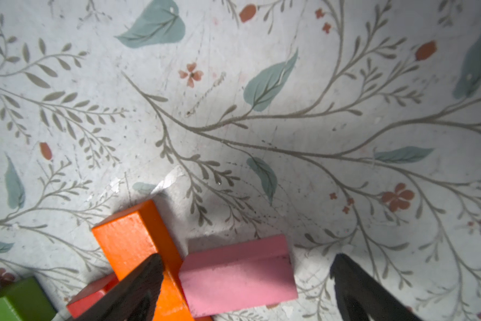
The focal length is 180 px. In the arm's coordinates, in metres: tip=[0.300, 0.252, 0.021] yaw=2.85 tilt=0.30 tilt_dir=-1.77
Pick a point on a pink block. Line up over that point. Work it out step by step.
Pink block: at (237, 279)
Where the gripper would land: (251, 264)
Error right in the image: about -0.008 m
Error up in the image: about -0.008 m
Image right, in the arm's axes = (cos(yaw), sin(yaw)) = (cos(2.85), sin(2.85)) = (-0.958, 0.287)
Image up, in the arm's axes = (-sin(yaw), cos(yaw)) = (-0.287, -0.958)
Move = error right * image right + error up * image up = -0.008 * (-0.958, 0.287) + (-0.008) * (-0.287, -0.958) = (0.010, 0.005) m
Goal = tip + move = (0.300, 0.252) + (0.010, 0.005) = (0.310, 0.257) m
Distance to move = sqrt(0.010^2 + 0.005^2) = 0.011 m
Lined up before moving (within 0.02 m)? 0.011 < 0.02, so yes
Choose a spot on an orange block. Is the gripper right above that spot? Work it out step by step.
Orange block: at (136, 234)
Where the gripper would land: (251, 264)
Error right in the image: about -0.060 m
Error up in the image: about 0.014 m
Image right, in the arm's axes = (cos(yaw), sin(yaw)) = (cos(2.85), sin(2.85)) = (-0.958, 0.287)
Image up, in the arm's axes = (-sin(yaw), cos(yaw)) = (-0.287, -0.958)
Move = error right * image right + error up * image up = -0.060 * (-0.958, 0.287) + 0.014 * (-0.287, -0.958) = (0.053, -0.031) m
Goal = tip + move = (0.300, 0.252) + (0.053, -0.031) = (0.353, 0.221) m
Distance to move = sqrt(0.053^2 + (-0.031)^2) = 0.061 m
Lined up (within 0.02 m)? 0.061 >= 0.02, so no
